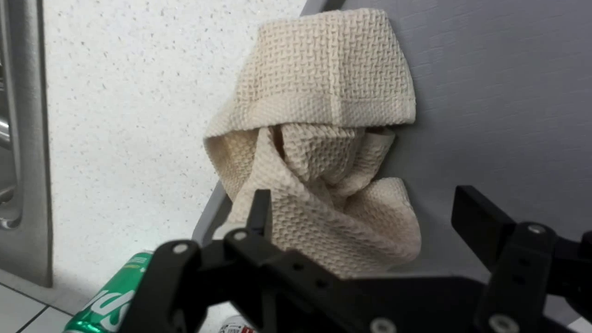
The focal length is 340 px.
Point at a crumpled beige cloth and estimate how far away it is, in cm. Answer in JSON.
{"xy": [323, 83], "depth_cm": 20.0}
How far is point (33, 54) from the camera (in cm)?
29.9
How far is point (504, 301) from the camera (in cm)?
7.5
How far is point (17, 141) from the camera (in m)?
0.349
